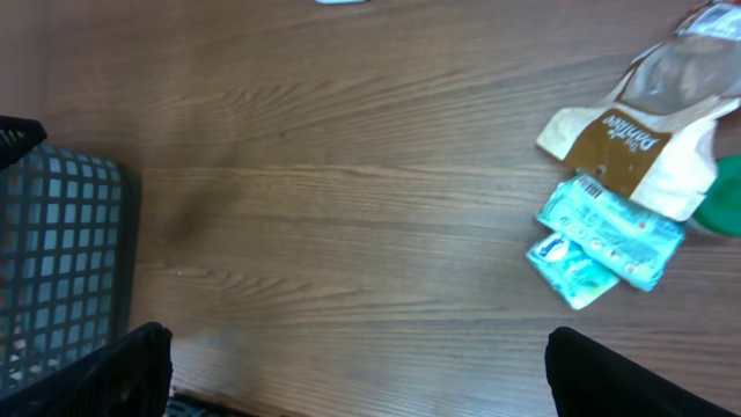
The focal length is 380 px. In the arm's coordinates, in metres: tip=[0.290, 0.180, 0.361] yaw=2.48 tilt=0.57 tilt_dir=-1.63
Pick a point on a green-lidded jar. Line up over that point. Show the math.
Green-lidded jar: at (716, 216)
Going straight down, the gripper lands at: (477, 247)
Error right in the image ≈ 0.190 m
Error up in the image ≈ 0.036 m
Image right, in the arm's axes = (cos(yaw), sin(yaw)) = (cos(2.48), sin(2.48)) = (-0.789, 0.614)
Image up, in the arm's axes = (-sin(yaw), cos(yaw)) = (-0.614, -0.789)
Move = error right × image right + error up × image up = 0.190 × (-0.789, 0.614) + 0.036 × (-0.614, -0.789) = (-0.172, 0.088) m
New position = tip + move = (0.290, 0.180) + (-0.172, 0.088) = (0.118, 0.268) m
Length of the move = √((-0.172)² + 0.088²) = 0.193 m
Lined up already (within 0.02 m)? 0.193 ≥ 0.02, so no
